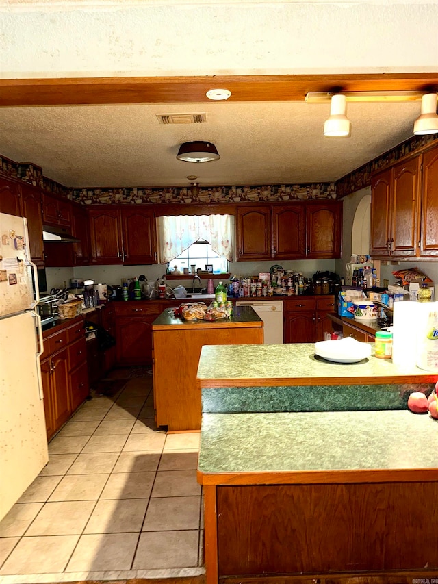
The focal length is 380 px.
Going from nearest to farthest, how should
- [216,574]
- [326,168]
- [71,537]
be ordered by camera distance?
1. [216,574]
2. [71,537]
3. [326,168]

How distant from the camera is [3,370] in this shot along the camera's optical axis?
83.7 inches

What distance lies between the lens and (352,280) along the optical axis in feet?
14.2

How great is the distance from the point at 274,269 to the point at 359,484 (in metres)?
4.35

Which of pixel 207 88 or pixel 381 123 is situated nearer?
pixel 207 88

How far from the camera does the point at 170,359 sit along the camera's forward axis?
3.11 meters

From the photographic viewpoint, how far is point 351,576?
1260 millimetres

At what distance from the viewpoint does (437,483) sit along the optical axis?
1254 millimetres

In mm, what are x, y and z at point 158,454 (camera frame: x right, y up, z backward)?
(-457, -1224, -2871)

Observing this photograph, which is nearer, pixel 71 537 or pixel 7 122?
pixel 71 537

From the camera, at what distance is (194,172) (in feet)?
13.9

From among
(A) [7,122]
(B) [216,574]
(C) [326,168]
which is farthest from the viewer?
(C) [326,168]

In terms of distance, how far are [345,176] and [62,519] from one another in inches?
175

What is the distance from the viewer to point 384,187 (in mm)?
3264

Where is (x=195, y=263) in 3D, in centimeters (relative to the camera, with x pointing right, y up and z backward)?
(-35, 42, -569)

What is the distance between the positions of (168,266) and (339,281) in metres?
2.43

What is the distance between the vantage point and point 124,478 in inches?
101

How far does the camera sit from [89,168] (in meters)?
3.92

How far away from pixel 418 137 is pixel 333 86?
202 cm

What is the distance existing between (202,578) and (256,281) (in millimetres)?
3961

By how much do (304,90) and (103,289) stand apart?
13.2 ft

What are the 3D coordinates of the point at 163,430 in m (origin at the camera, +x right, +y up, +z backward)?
(-0.48, -1.19, -3.27)
